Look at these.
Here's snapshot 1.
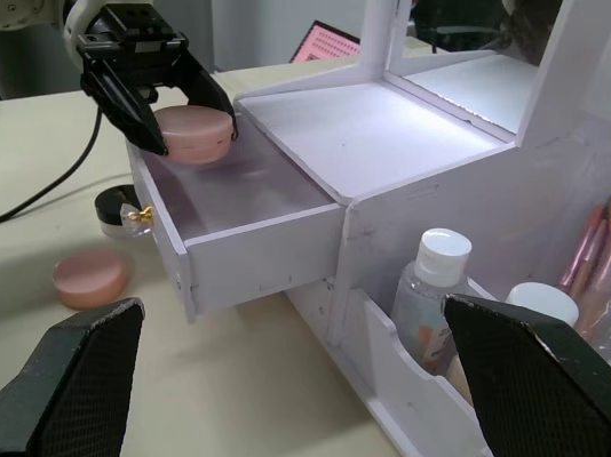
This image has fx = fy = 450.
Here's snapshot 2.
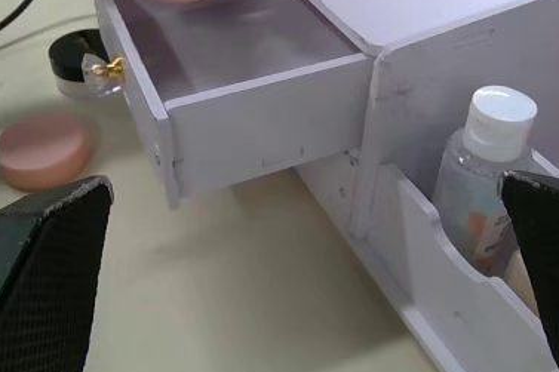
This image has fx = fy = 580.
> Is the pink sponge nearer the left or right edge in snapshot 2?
Left.
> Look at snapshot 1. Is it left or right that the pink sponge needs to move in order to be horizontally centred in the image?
Right.
